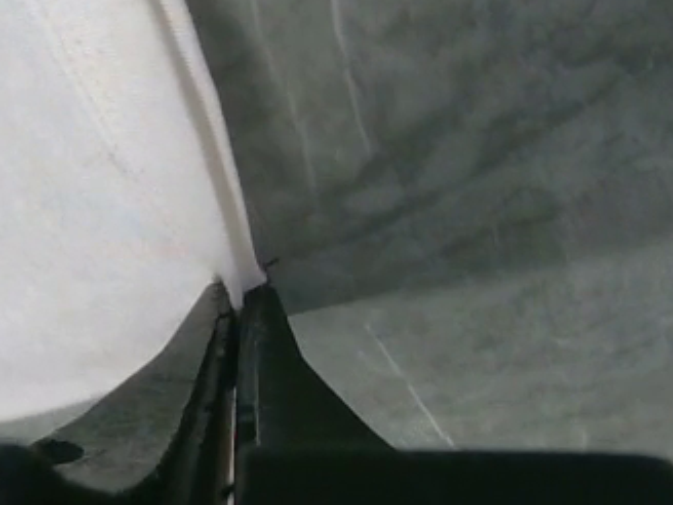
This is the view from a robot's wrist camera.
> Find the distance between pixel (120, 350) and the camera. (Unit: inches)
It's roughly 6.3 inches from the lens.
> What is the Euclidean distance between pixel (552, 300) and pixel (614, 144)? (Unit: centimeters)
Best guess: 3.3 centimeters.
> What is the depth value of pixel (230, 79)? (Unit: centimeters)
I'd estimate 12.3 centimeters.
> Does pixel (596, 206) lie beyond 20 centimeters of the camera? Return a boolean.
False
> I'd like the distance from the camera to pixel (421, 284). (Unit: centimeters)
Approximately 14.8 centimeters.
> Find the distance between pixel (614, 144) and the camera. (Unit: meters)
Roughly 0.128 meters from the viewpoint.
